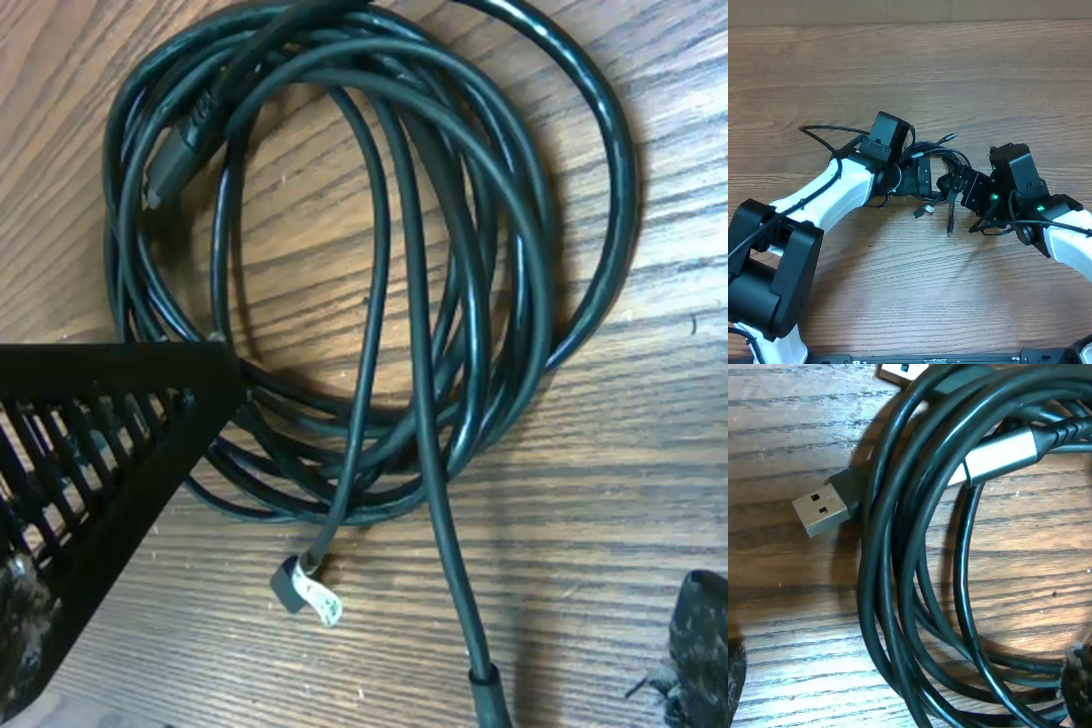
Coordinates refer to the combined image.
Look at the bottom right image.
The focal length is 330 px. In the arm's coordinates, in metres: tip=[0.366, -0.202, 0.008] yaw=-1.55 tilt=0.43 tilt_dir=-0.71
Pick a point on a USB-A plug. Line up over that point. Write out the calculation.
USB-A plug: at (824, 506)
Spot straight below the gripper: (902, 659)
Gap right in the picture ≈ -0.021 m
Gap up in the picture ≈ 0.045 m
Picture right, in the arm's axes = (cos(yaw), sin(yaw)) = (cos(-1.55), sin(-1.55)) = (0.021, -1.000)
Picture up, in the arm's axes = (-sin(yaw), cos(yaw)) = (1.000, 0.021)
Move = gap right × picture right + gap up × picture up = -0.021 × (0.021, -1.000) + 0.045 × (1.000, 0.021) = (0.045, 0.022) m
Goal = tip + move = (0.366, -0.202) + (0.045, 0.022) = (0.411, -0.180) m
Distance to move = √(0.045² + 0.022²) = 0.050 m
Lined up to begin with (within 0.02 m)? 0.050 ≥ 0.02, so no
